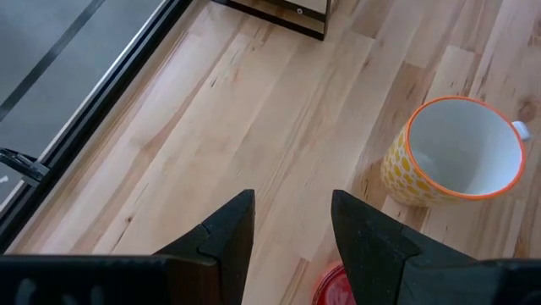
- sensor-to-spotted mug at x=457, y=152 distance: 26.4 centimeters.
- spatial distance the spot at pixel x=305, y=39 to the spotted mug at x=457, y=152: 23.7 centimeters.
- 3D distance between the spot at pixel x=158, y=203 and the spot at pixel x=206, y=174: 6.5 centimeters.
- the spot at pixel x=225, y=219 depth value: 7.7 centimeters.
